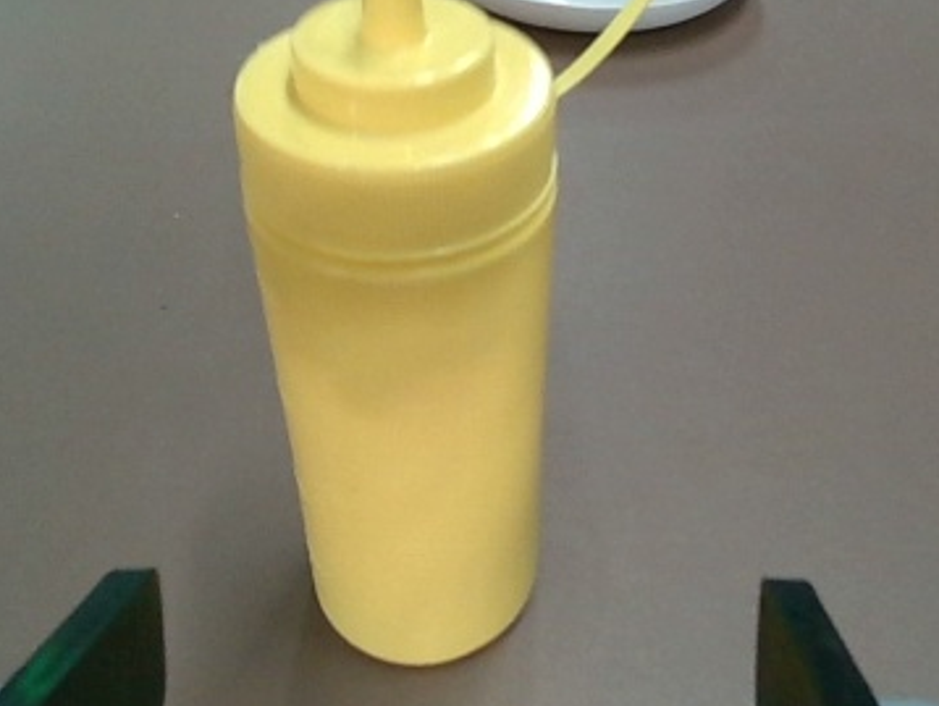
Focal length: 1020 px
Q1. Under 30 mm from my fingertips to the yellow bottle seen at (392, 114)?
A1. no

